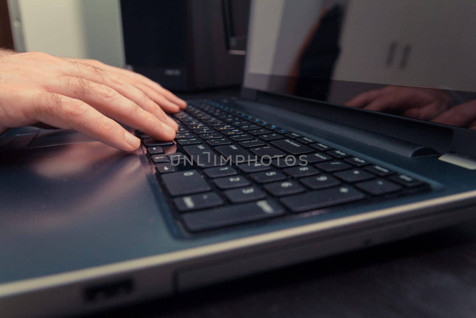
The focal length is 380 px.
1. Would you say the laptop keyboard at x=258, y=172 lies more than 80 mm from where the camera is? Yes or no?
Yes
2. If you measured from the camera, how much farther would point x=410, y=83 be than the black keyboard key at x=231, y=215?
73 mm
3. Camera-wise, point x=400, y=74 or point x=217, y=270, which is closer?
Point x=217, y=270
4. Report the depth value at point x=359, y=68.
228 mm
5. how far the laptop keyboard at x=258, y=172 from the black keyboard key at x=231, y=215
36 mm
6. How far off is point x=410, y=83 from point x=400, y=74?
8 mm
